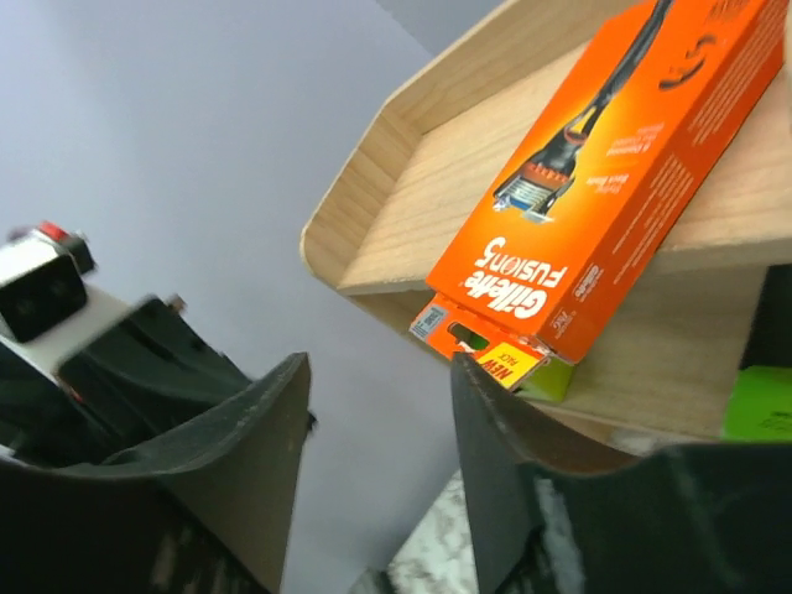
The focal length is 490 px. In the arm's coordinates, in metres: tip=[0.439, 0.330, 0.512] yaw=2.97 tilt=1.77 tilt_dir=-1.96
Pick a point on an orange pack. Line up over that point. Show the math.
Orange pack: at (567, 225)
Spot straight below the gripper: (488, 437)
Offset right in the picture ~ 0.061 m
Offset up in the picture ~ 0.063 m
Picture right, in the arm's axes = (cos(yaw), sin(yaw)) = (cos(2.97), sin(2.97)) = (-0.985, 0.171)
Picture up, in the arm's axes = (-sin(yaw), cos(yaw)) = (-0.171, -0.985)
Move = offset right * picture right + offset up * picture up = 0.061 * (-0.985, 0.171) + 0.063 * (-0.171, -0.985) = (-0.071, -0.052) m
Goal = tip + move = (0.439, 0.330) + (-0.071, -0.052) = (0.368, 0.278) m
Distance to move = sqrt((-0.071)**2 + (-0.052)**2) = 0.088 m
Lined up to begin with (within 0.02 m)? 0.088 >= 0.02, so no
